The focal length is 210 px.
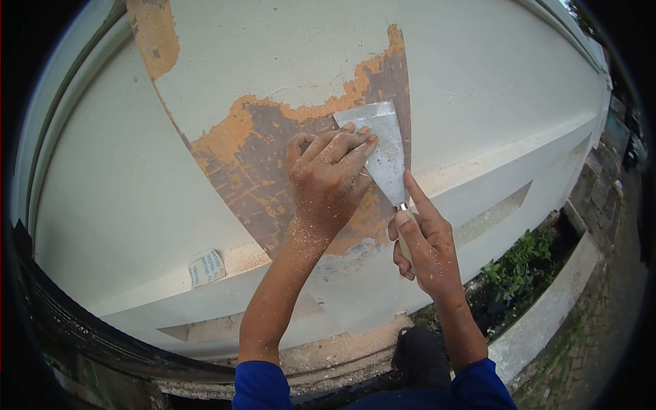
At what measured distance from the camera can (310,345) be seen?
1.12 m

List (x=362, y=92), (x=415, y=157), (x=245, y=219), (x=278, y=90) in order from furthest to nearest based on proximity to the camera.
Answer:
(x=415, y=157)
(x=245, y=219)
(x=362, y=92)
(x=278, y=90)

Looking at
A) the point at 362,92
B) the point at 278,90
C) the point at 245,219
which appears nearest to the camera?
the point at 278,90

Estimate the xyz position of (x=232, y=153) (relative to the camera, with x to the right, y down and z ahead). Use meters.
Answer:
(-0.115, -0.069, 0.212)

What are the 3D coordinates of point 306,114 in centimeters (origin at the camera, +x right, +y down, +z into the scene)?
(-3.0, -10.8, 20.9)

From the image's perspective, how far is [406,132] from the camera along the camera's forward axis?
0.26m

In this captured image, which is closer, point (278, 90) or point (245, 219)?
point (278, 90)

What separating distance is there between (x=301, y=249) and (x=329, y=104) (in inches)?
6.54

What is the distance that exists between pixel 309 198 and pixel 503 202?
1.21 m

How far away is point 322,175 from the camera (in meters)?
0.18

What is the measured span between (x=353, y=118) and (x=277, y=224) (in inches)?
7.36

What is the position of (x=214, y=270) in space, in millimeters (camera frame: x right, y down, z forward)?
(-248, 116, 374)

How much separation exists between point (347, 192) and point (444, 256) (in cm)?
11.7

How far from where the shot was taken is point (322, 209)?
20.1 centimetres

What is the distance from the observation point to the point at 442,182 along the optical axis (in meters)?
0.39

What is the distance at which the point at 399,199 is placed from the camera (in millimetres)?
226

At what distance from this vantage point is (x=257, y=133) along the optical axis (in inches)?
8.13

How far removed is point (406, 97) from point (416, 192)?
4.85 inches

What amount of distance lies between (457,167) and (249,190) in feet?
1.39

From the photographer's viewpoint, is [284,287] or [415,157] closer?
[284,287]

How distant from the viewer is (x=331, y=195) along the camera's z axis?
0.19 metres

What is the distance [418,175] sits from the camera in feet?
1.34

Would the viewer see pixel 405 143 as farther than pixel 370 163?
Yes
